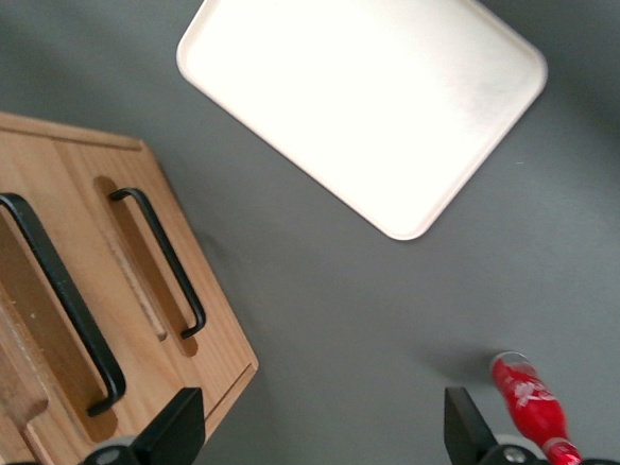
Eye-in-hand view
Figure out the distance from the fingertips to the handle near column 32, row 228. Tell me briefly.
Roughly 243mm.

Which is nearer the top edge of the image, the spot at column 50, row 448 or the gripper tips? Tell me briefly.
The gripper tips are closer to the top edge than the spot at column 50, row 448.

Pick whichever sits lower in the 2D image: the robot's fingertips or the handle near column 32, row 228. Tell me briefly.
In the 2D image, the robot's fingertips appear lower than the handle near column 32, row 228.

